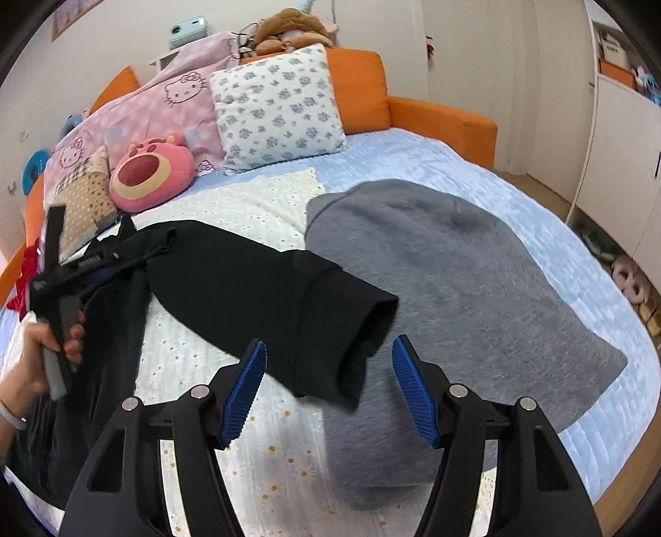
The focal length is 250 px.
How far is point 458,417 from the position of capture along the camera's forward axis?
0.06m

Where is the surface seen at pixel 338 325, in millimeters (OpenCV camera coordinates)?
(4, 29, 147)

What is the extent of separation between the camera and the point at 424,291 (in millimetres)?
185

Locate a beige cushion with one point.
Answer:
[84,193]

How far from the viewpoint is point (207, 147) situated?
0.78 metres

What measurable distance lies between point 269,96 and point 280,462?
2.699 ft

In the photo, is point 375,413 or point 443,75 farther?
point 443,75

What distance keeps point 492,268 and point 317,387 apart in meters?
0.17

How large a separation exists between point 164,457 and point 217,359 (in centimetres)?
12.1

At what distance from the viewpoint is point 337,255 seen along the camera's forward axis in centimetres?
23.0

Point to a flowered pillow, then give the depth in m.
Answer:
(277, 108), 0.624 m

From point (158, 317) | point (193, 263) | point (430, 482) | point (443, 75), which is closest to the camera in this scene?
point (430, 482)

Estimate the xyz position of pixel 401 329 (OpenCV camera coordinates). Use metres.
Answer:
(0.049, 0.038, 0.169)

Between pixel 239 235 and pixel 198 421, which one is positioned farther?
pixel 239 235

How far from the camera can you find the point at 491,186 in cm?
40.4

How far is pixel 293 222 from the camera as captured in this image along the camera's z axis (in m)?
0.39

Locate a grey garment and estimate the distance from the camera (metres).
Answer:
[474,281], 0.178 metres

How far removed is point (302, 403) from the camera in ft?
0.65

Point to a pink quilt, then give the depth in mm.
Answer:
[173,95], 637 mm

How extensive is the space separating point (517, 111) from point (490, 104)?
23.2 centimetres

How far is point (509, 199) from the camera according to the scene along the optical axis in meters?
0.37

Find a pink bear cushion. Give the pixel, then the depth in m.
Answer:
(149, 169), 0.594 m
